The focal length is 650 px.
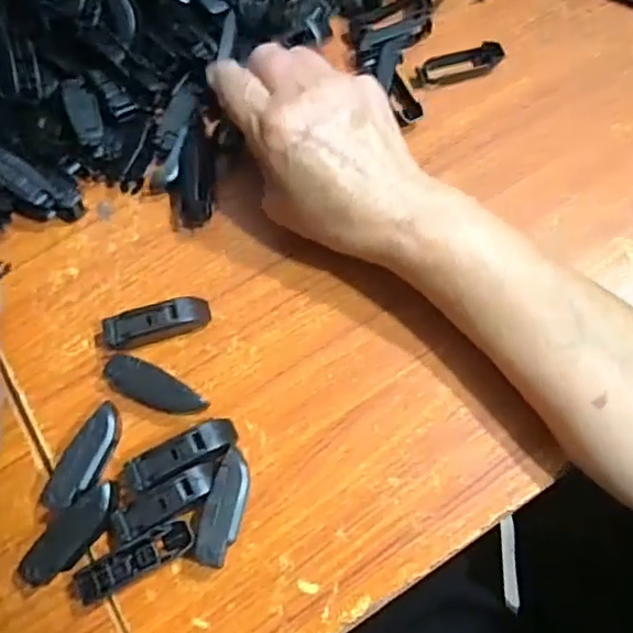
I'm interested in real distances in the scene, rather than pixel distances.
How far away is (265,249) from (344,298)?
0.184 feet

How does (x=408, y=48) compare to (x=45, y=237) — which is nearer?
(x=45, y=237)

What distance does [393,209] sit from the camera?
1.039ft

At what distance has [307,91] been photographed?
1.030ft

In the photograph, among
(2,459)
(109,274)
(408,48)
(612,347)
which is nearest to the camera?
(612,347)

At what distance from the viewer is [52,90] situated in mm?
370

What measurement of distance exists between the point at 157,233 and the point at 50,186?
65 millimetres

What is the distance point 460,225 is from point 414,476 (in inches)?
5.07

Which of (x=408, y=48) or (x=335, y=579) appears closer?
(x=335, y=579)

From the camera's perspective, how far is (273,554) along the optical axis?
0.319 metres

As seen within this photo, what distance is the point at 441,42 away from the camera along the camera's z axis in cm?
41.6

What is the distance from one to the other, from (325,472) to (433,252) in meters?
0.123

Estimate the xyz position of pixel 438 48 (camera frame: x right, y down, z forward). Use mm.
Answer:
(80, -175, 414)

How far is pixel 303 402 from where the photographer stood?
34.4 centimetres

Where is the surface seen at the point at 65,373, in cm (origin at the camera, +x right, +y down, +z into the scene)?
(-13.6, 3.1, 35.5)

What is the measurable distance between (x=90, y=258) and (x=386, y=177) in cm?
17.7

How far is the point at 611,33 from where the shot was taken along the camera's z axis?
1.397 feet

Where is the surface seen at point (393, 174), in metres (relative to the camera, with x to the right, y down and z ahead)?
(0.039, -0.072, 0.323)

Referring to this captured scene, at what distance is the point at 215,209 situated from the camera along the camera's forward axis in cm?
38.8

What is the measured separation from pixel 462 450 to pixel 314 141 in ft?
0.567

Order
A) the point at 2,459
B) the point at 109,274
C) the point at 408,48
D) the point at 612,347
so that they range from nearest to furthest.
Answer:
the point at 612,347, the point at 2,459, the point at 109,274, the point at 408,48

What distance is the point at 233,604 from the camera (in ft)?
1.023

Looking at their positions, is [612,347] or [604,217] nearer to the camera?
[612,347]
